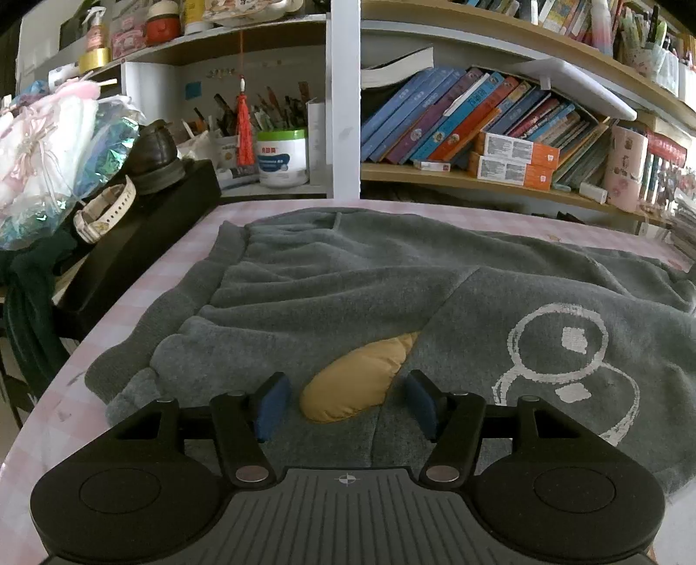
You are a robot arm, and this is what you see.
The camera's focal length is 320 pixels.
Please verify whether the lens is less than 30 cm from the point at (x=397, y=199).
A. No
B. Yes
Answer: A
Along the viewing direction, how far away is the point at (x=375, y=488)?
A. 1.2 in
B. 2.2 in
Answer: B
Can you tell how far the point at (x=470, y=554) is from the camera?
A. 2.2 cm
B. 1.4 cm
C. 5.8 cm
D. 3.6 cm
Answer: D
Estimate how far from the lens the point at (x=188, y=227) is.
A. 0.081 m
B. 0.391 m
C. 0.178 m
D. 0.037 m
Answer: B
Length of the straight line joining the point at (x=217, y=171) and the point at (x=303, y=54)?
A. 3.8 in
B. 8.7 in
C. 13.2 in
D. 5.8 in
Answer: C
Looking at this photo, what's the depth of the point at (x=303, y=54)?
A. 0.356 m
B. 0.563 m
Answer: B
